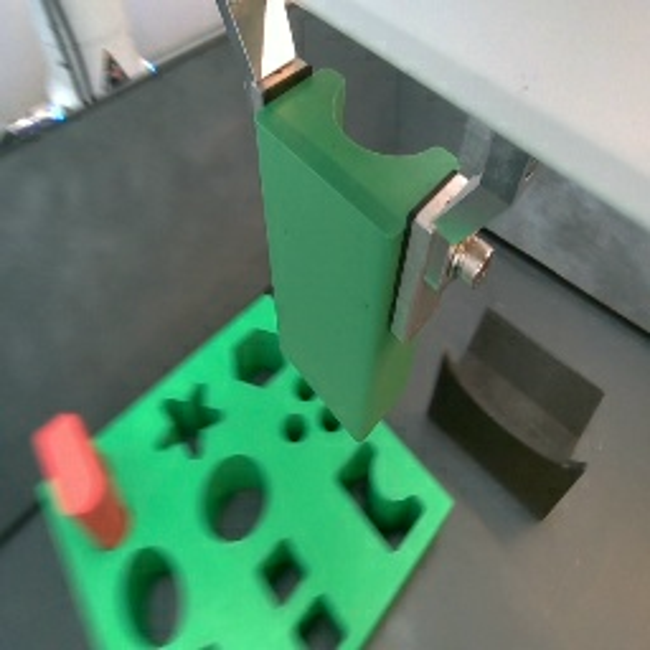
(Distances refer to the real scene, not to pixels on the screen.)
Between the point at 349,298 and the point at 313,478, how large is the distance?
0.204 metres

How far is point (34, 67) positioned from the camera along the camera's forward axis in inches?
28.54

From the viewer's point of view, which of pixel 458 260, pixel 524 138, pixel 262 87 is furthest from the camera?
pixel 262 87

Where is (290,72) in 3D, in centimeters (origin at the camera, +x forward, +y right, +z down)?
(13.6, -0.9, -6.6)

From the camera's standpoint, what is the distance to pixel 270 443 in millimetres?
327

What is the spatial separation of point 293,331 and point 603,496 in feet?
1.096

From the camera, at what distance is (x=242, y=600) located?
0.883 ft

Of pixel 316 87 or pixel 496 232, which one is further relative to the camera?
pixel 496 232

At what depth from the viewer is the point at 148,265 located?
15.83 inches

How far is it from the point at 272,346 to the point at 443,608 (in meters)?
0.225

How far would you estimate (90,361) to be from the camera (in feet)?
1.226

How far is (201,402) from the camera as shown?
36.7 centimetres

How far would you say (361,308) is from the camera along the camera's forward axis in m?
0.128

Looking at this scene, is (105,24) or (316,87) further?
(105,24)

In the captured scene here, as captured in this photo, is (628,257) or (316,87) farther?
(628,257)

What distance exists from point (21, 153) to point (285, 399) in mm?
284

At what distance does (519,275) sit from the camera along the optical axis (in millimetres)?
488

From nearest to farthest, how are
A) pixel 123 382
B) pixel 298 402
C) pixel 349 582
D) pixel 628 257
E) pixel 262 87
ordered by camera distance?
pixel 262 87 → pixel 349 582 → pixel 298 402 → pixel 123 382 → pixel 628 257

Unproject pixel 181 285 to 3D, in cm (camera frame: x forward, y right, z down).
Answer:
(41.9, -14.3, -3.4)

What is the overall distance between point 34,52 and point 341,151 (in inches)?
33.86

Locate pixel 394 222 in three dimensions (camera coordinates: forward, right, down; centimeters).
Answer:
(10.6, 2.1, -2.1)

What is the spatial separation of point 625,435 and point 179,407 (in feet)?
1.384

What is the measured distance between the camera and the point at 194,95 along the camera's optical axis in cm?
42.9
